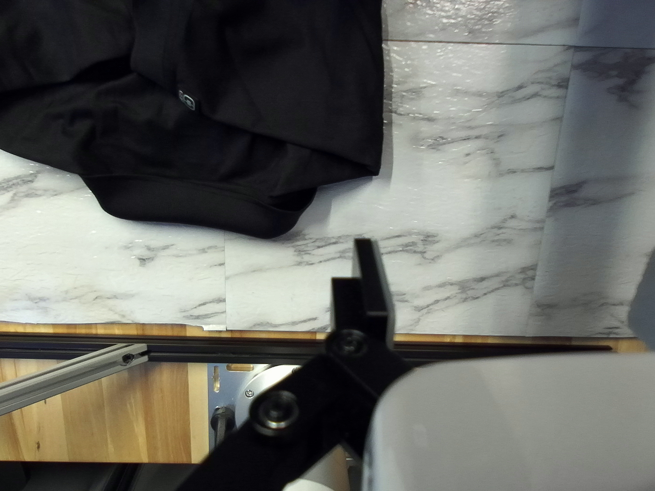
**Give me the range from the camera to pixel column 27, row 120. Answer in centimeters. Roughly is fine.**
40 cm.

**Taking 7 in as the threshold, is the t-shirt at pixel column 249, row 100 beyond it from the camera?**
Yep.

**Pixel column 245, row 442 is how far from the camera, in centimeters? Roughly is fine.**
9 cm.

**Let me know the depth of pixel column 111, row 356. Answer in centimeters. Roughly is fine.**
44 cm.

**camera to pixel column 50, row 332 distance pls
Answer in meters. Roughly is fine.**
0.47 m.

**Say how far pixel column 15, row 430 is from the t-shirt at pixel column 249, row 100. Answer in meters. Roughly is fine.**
0.43 m.

